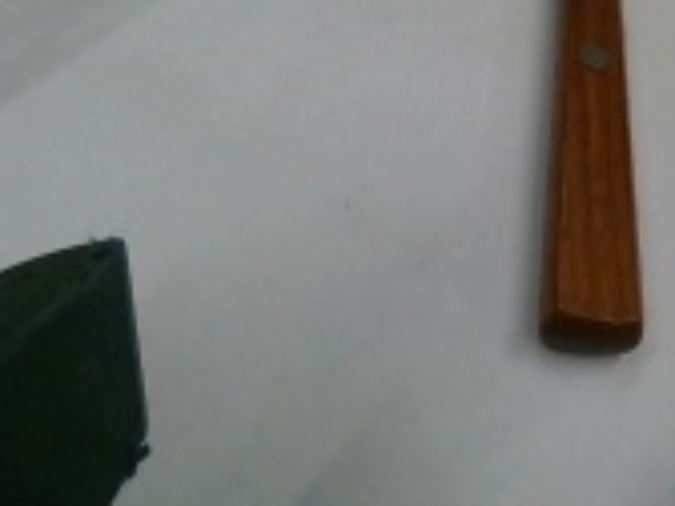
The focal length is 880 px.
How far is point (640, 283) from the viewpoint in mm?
138

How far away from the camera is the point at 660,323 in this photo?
0.142m

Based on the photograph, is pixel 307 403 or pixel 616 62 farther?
pixel 616 62

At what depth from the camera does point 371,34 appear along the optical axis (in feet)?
0.606

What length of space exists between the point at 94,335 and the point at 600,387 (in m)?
0.085

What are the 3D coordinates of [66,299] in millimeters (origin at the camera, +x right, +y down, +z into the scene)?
(-22, 4, 77)

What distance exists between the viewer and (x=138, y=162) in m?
0.165

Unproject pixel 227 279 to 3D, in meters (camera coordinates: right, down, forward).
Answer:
(-0.018, 0.004, 0.150)

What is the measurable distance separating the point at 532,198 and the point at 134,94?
79 mm

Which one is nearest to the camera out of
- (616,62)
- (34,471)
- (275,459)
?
(34,471)

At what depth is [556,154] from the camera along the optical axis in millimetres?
155

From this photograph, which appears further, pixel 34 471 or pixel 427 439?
pixel 427 439

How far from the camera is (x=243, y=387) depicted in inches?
5.44

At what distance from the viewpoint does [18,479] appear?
71 millimetres

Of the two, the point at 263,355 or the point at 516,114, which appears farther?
the point at 516,114

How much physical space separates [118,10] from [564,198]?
0.103 meters

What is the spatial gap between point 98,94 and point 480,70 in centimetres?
7.5

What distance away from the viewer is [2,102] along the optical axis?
174 millimetres

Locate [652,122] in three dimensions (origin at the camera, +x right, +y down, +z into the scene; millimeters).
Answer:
(64, -26, 169)

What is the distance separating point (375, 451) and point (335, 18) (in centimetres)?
9.8

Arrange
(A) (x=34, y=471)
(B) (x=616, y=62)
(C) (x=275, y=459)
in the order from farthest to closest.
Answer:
(B) (x=616, y=62), (C) (x=275, y=459), (A) (x=34, y=471)

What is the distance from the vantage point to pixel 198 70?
0.178 meters
